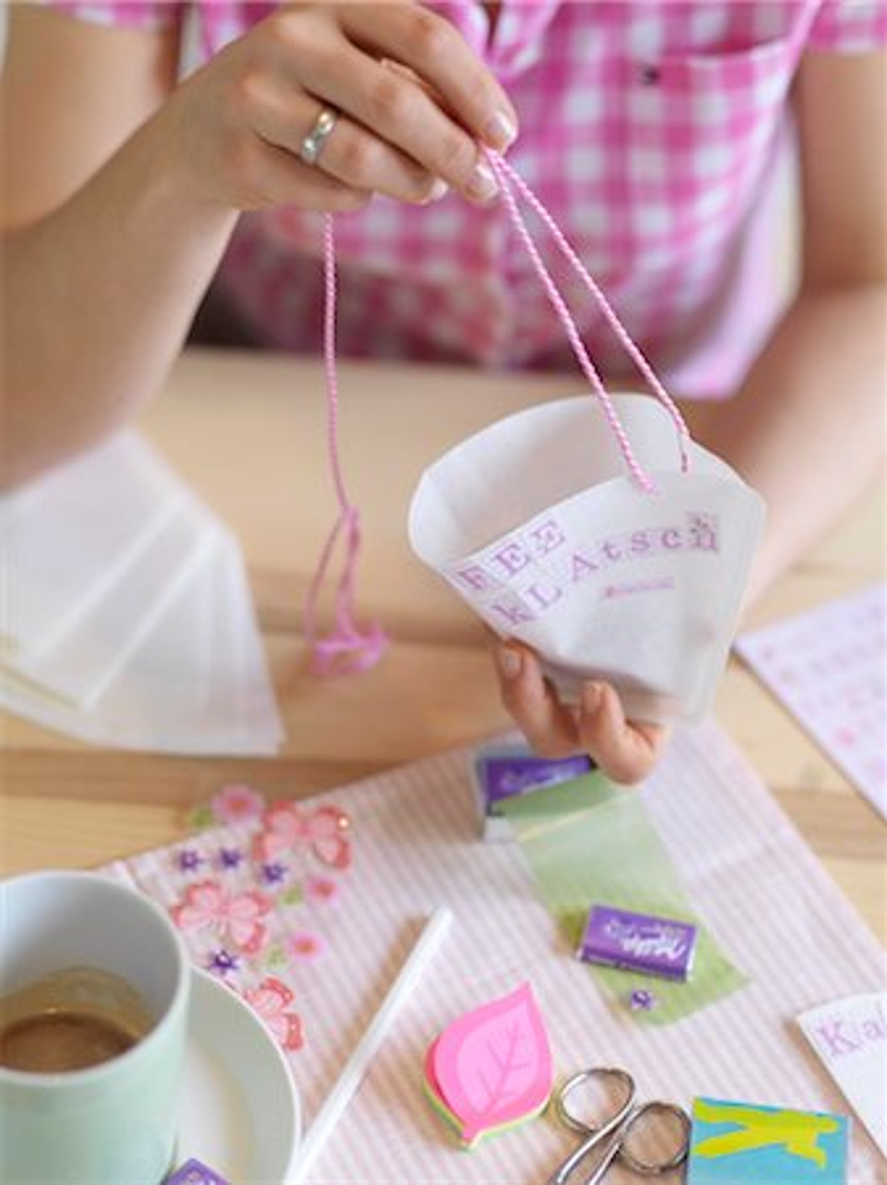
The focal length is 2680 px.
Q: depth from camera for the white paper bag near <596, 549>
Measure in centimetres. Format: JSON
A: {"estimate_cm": 97.5}
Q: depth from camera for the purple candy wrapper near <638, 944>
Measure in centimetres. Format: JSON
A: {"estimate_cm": 101.1}
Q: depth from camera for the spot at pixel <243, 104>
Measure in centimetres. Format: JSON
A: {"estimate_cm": 99.5}
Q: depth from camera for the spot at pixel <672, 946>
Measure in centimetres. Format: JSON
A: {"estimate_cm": 101.0}
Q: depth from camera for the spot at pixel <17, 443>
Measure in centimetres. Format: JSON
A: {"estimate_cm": 118.7}
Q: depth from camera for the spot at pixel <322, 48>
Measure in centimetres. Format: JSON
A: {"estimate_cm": 97.4}
